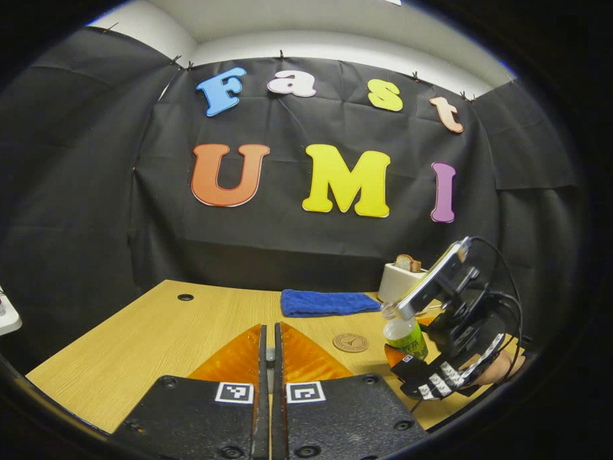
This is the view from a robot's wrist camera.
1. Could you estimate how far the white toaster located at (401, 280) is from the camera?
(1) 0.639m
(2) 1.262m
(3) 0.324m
1
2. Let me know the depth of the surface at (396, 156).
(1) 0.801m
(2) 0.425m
1
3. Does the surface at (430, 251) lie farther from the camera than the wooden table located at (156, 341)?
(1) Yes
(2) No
1
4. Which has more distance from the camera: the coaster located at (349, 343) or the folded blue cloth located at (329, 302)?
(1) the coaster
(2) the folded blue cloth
2
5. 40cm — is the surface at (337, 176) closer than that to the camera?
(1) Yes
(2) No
2
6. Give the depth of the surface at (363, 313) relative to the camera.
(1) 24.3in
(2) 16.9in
1
